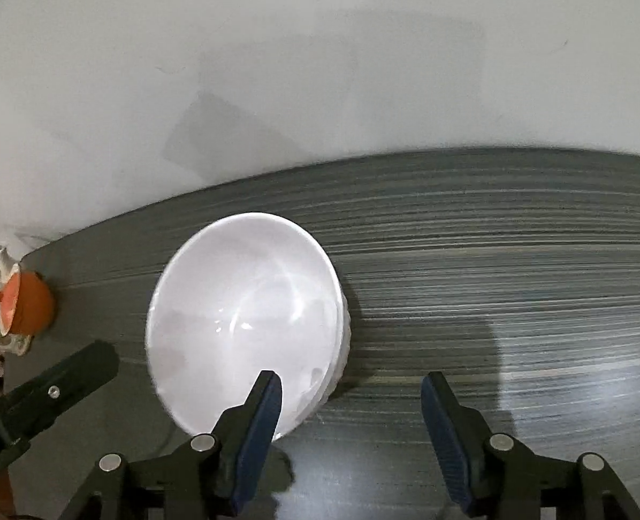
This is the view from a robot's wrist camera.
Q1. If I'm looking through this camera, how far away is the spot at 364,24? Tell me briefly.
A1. It's 140 mm away.

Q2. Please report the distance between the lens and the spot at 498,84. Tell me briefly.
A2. 157 mm or so.

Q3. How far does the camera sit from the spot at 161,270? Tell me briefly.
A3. I'd say 253 mm.

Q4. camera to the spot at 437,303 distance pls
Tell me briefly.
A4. The depth is 169 mm.

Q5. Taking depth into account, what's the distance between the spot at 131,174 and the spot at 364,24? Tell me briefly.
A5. Somewhere around 231 mm.

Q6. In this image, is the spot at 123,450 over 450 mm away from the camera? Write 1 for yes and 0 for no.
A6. 0

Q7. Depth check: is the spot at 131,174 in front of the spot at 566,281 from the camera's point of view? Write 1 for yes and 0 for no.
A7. 0

